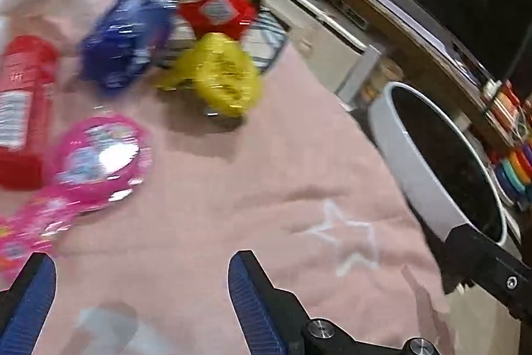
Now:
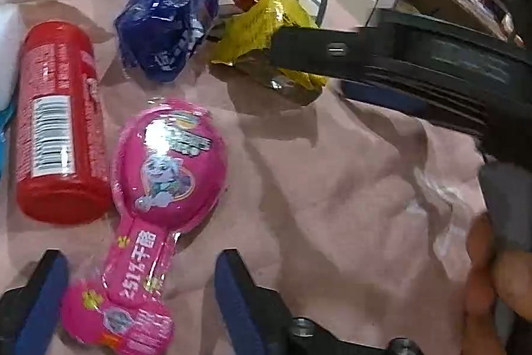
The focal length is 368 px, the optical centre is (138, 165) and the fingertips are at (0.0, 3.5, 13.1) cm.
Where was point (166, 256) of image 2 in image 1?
[67, 218]
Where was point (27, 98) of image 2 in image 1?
out of view
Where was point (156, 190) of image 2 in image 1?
[76, 171]
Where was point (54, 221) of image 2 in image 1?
[4, 183]
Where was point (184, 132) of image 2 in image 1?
[112, 136]
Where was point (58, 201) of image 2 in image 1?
[5, 168]
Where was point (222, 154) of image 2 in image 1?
[142, 157]
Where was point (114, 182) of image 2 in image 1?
[48, 161]
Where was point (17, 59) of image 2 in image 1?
out of view
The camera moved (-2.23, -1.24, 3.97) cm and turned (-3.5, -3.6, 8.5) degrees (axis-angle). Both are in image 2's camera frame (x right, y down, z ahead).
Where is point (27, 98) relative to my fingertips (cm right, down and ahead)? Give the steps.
Match in image 1: out of view, so can't triangulate
Depth by eye: about 13.0 cm
Right of the camera: about -4.1 cm
Down from the camera: about -2.5 cm
From the fingertips = (right, down, depth) - fingertips = (-4.1, -2.5, 13.0) - (0.0, 3.5, 13.1) = (-4.1, -6.0, -0.1) cm
Is that point where the fingertips would close? no
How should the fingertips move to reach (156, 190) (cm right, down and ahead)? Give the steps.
Match in image 1: (76, 171)
Lens distortion: small
Without the rotation = (76, 171) rotated by (3.5, 3.6, -8.5) degrees = (99, 156)
Shift in x = 99 - 156 = -57 px
Pixels from centre = 99 - 138 = -39 px
Depth = (focal length * move right - pixels from centre * move ahead) / shift = (368 * (-2.23) - (-39) * 3.97) / (-57) = (-820.64 - (-154.83)) / (-57) = -665.81 / (-57) = 11.7 cm
Right of the camera = (x - centre x) * depth / focal length = (156 - 138) * 11.7 / 368 = 0.6 cm
Down from the camera = (y - centre y) * depth / focal length = (190 - 165) * 11.7 / 368 = 0.8 cm
From the fingertips = (right, down, depth) - fingertips = (0.6, 0.8, 11.7) - (0.0, 3.5, 13.1) = (0.6, -2.7, -1.4) cm
Is that point where the fingertips would close? no
